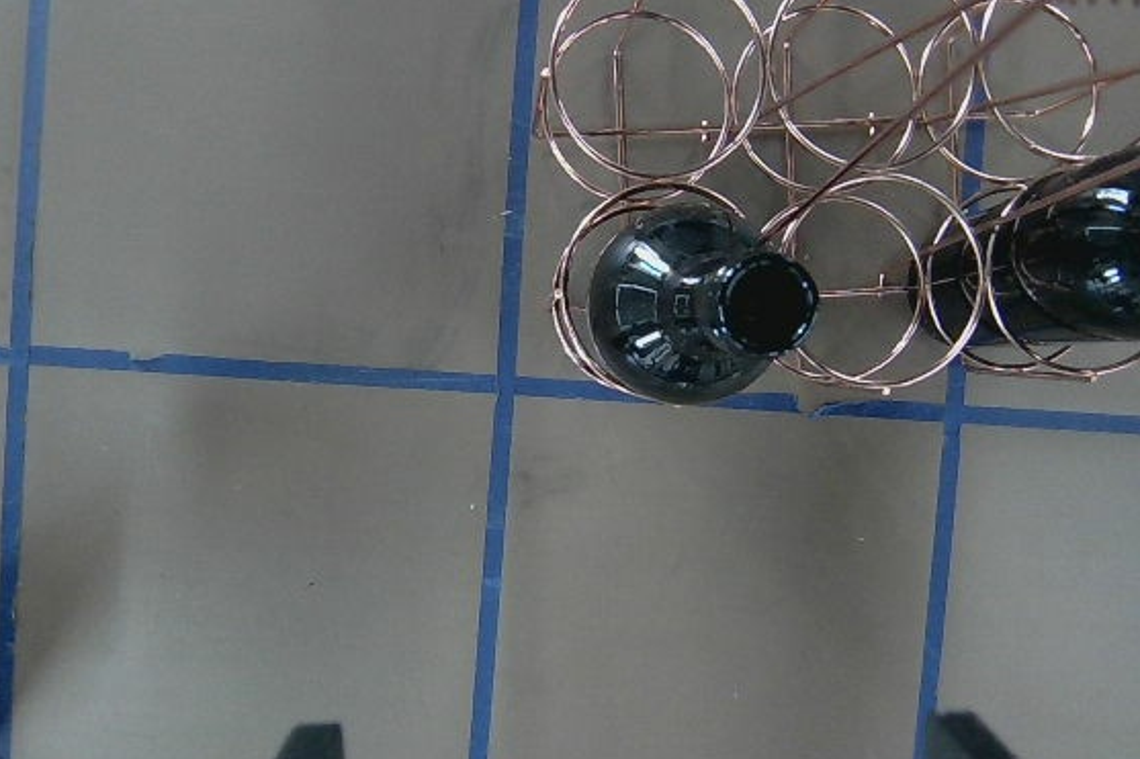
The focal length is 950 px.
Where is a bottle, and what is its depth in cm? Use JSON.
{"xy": [678, 275], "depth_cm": 30.3}
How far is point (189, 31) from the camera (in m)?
0.472
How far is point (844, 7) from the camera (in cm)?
47.9
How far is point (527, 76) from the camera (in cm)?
48.2
